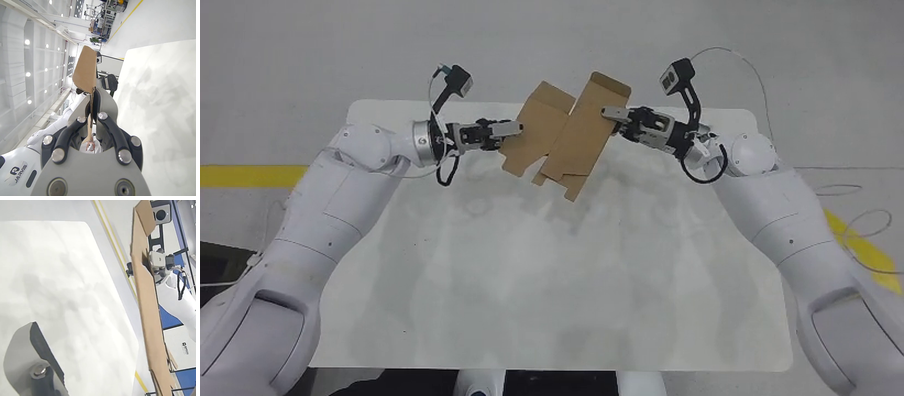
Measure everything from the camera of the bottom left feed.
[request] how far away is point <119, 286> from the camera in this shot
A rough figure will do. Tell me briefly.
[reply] Depth: 2.7 metres.
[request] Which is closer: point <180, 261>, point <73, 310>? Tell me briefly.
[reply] Going with point <73, 310>.
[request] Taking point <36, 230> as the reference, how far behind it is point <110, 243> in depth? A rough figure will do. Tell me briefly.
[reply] Roughly 2.6 metres.
